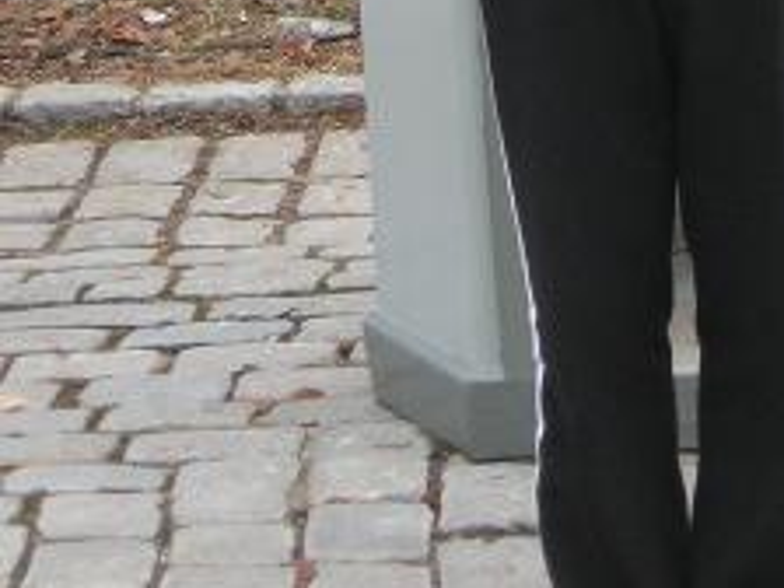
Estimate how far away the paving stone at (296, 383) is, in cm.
899.2
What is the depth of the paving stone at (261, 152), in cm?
1100.8
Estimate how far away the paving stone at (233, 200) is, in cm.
1060.2
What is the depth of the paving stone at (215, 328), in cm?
943.0
